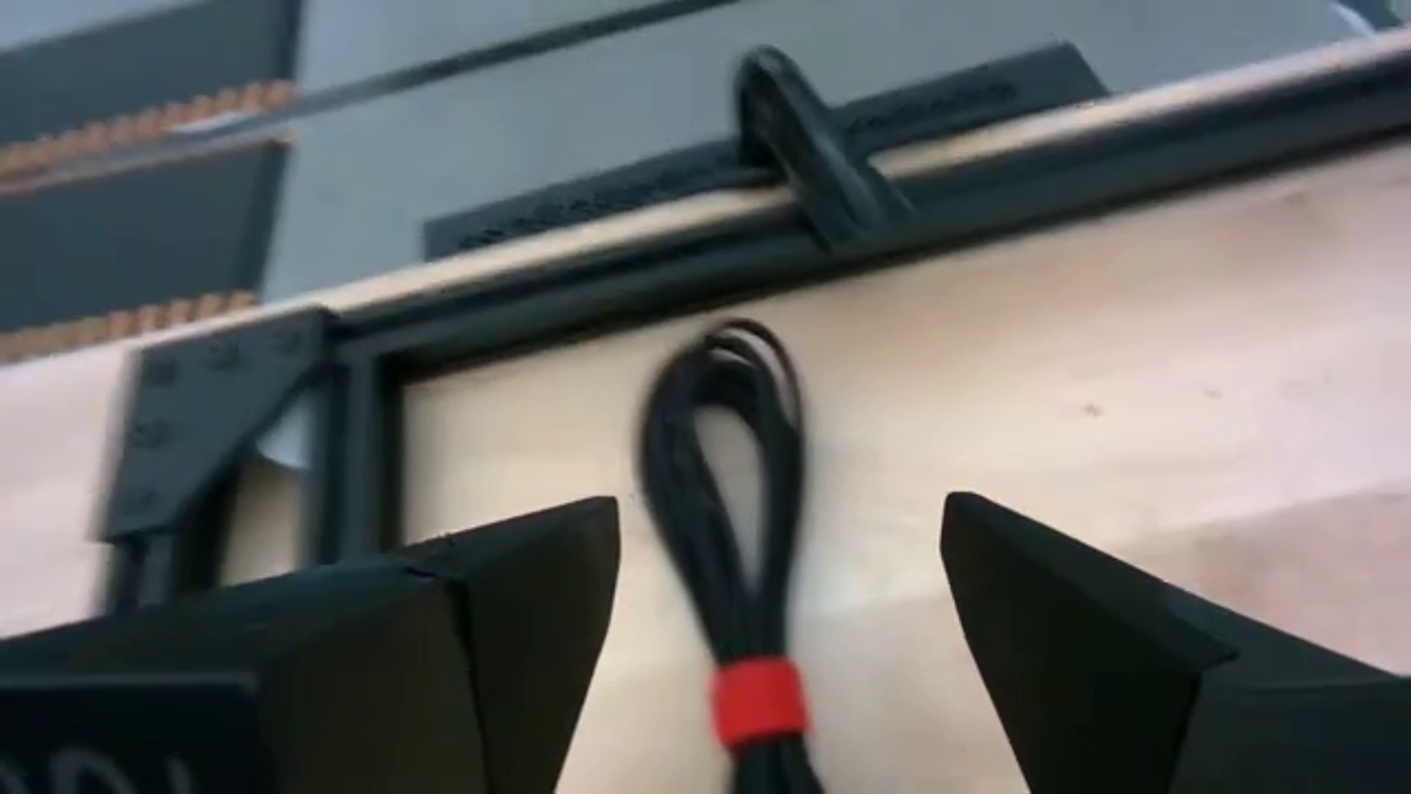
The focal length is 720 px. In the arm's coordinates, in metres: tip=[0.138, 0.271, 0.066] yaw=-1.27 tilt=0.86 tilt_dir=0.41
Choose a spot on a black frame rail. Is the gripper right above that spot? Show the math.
Black frame rail: at (940, 206)
Going straight down, the gripper lands at: (793, 627)
Error right in the image ≈ 0.049 m
Error up in the image ≈ 0.115 m
Image right, in the arm's axes = (cos(yaw), sin(yaw)) = (cos(-1.27), sin(-1.27)) = (0.296, -0.955)
Image up, in the arm's axes = (-sin(yaw), cos(yaw)) = (0.955, 0.296)
Move = error right * image right + error up * image up = 0.049 * (0.296, -0.955) + 0.115 * (0.955, 0.296) = (0.124, -0.013) m
Target = tip + move = (0.138, 0.271) + (0.124, -0.013) = (0.262, 0.258) m
Length of the move = sqrt(0.124^2 + (-0.013)^2) = 0.125 m
Lined up (within 0.02 m)? 0.125 >= 0.02, so no
